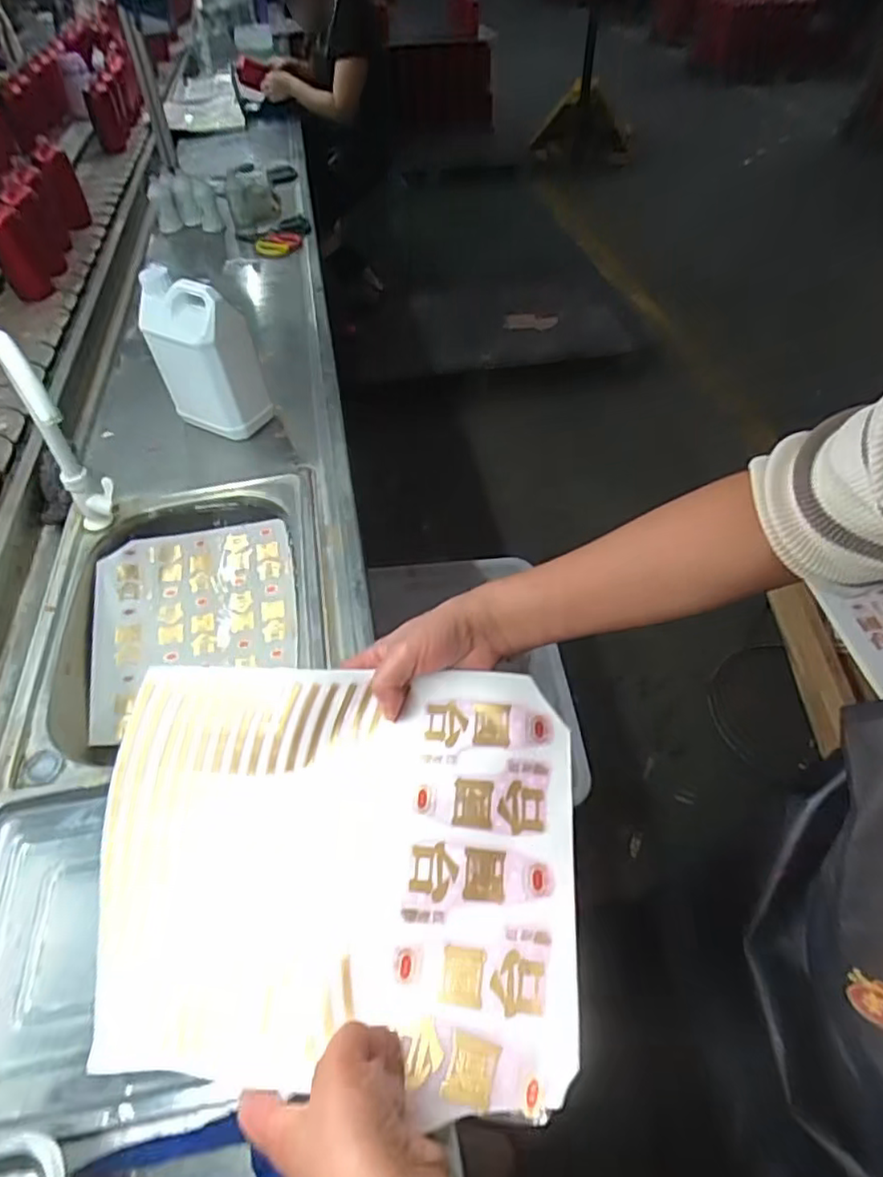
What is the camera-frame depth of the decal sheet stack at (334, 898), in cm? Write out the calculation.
Edge pixels: (98, 898), (577, 901)
Physical span across the line of sight ≈ 31.5 cm
Span in pixels = √((577 - 98)² + (901 - 898)²) = 479 px
Focal length ≈ 640 px
Depth = focal length × physical span / span in pixels = 640 × 31.5 / 479 = 42.1 cm
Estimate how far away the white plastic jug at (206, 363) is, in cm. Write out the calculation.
Edge pixels: (159, 264), (238, 441)
Physical span across the line of sight ≈ 29.9 cm
Span in pixels = √((238 - 159)² + (441 - 264)²) = 194 px
Depth = focal length × physical span / span in pixels = 640 × 29.9 / 194 = 98.6 cm
